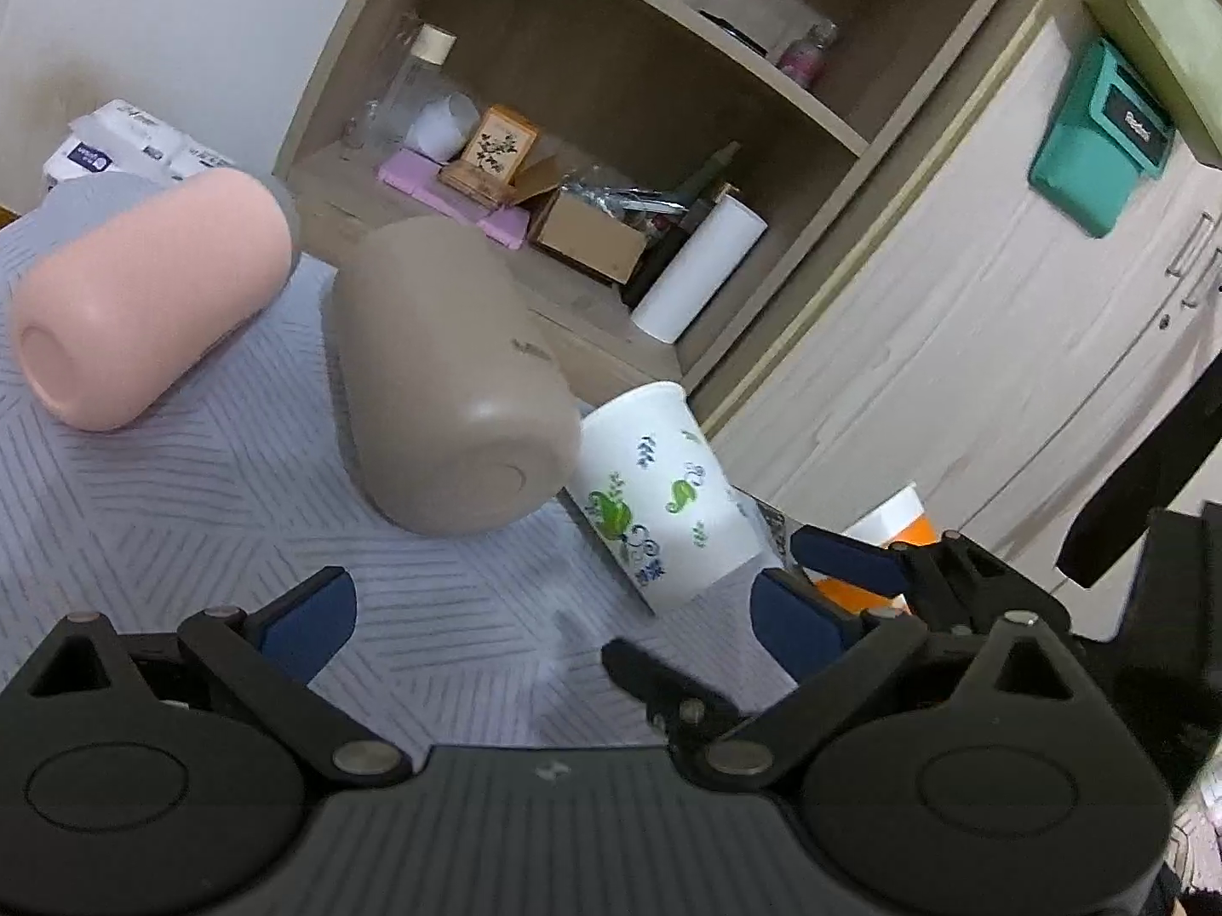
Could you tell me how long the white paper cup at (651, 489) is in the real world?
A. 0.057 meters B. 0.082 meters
B
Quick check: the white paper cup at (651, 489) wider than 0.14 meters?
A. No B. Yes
A
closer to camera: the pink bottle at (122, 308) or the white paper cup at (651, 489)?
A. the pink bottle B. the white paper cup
A
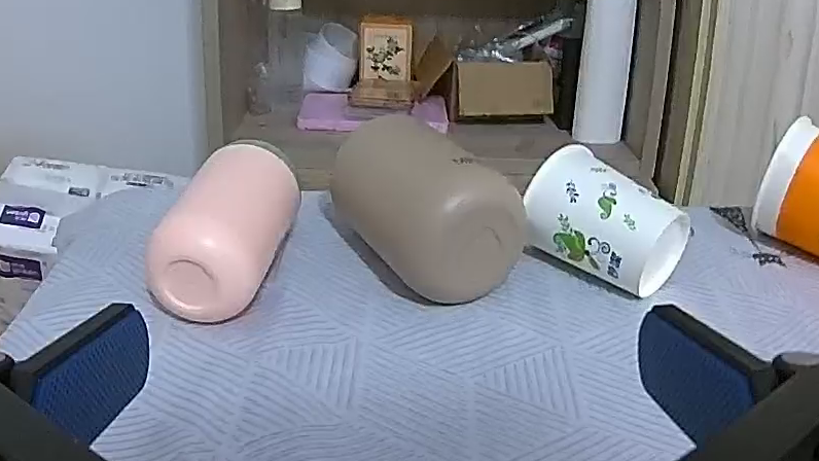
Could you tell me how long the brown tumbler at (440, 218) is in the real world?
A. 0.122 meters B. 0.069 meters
A
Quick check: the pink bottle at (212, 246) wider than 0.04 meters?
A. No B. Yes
B
